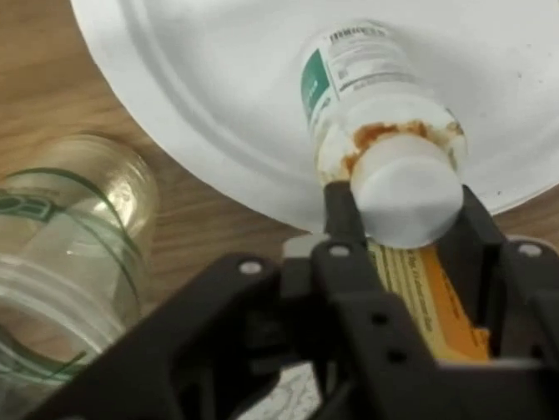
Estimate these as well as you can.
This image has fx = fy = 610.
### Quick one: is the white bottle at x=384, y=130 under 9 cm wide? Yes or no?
yes

